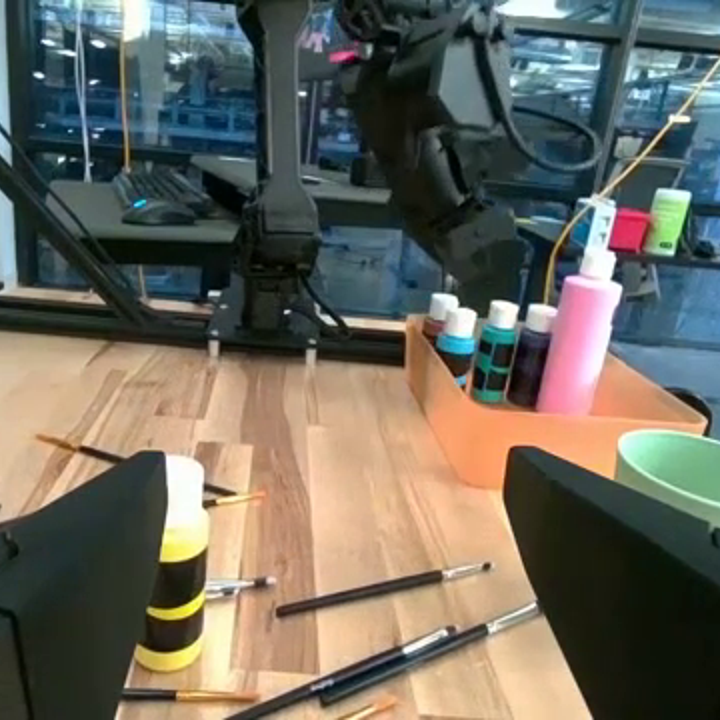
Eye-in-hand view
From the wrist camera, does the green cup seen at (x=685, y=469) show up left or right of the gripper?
Right.

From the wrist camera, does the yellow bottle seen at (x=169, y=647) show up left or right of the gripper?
Left.

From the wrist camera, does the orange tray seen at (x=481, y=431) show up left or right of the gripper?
Right.

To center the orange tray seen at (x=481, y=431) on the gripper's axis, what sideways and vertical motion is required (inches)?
Right by 5.2in / down by 6.3in.

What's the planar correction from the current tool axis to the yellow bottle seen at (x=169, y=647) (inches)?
Left by 2.5in / down by 6.8in.

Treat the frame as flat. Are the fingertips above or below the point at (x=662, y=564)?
Above.

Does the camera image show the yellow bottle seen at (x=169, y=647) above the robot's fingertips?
No.

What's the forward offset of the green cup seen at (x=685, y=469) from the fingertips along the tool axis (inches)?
About 8.4in.

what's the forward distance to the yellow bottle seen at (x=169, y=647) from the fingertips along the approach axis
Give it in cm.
About 13.6cm.

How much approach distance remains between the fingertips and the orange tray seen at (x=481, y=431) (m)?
About 0.330m.

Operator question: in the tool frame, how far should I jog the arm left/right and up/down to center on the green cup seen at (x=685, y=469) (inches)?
Right by 8.1in / down by 4.9in.

